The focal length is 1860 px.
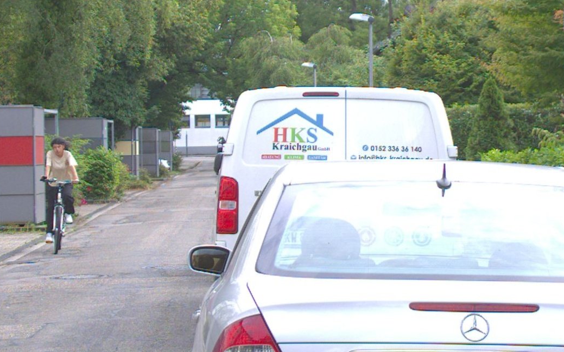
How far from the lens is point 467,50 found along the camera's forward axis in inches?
1382

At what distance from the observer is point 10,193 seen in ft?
115

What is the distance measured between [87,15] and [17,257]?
25.5 m

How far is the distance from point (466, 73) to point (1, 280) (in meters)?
14.8

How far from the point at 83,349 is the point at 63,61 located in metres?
36.8

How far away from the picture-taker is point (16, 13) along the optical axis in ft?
167

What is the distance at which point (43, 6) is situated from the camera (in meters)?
48.4

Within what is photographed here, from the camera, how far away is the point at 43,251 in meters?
28.1

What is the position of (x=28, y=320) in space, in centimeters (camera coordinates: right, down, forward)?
(-224, 127, 1650)

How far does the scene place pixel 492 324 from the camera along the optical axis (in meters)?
5.52

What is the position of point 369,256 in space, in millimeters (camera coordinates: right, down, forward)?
(344, 316, 7337)

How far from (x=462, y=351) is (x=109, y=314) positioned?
37.8 feet

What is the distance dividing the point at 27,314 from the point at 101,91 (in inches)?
1476

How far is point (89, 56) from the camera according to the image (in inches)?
2029

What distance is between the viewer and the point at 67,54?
51011 mm

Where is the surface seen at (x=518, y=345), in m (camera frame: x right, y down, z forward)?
(0.69, 0.49, 5.45)

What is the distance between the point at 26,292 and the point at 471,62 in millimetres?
16402

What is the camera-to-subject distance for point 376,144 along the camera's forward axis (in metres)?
13.3
